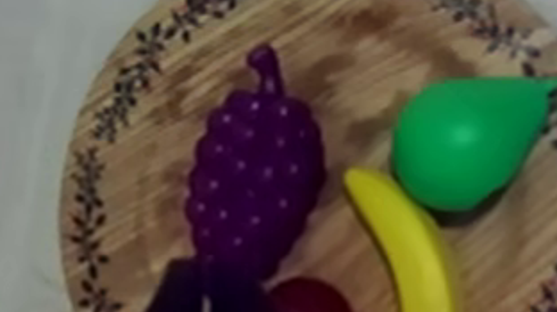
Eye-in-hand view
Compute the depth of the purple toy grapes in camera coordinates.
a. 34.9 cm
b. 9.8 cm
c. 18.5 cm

a

